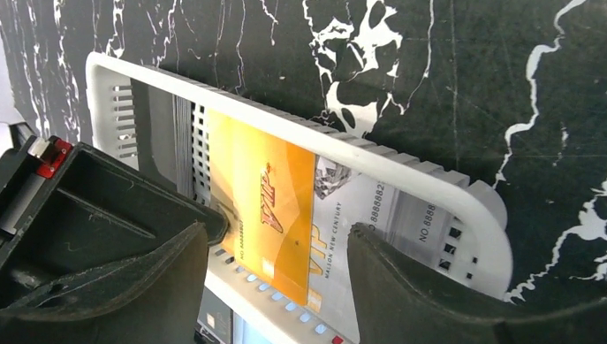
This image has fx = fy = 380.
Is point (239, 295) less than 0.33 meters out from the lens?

yes

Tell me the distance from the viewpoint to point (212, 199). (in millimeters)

218 millimeters

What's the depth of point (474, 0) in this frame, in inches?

5.0 inches

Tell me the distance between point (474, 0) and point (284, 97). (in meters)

0.095 meters

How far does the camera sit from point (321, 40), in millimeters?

171 millimeters

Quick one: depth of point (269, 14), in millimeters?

187 millimeters

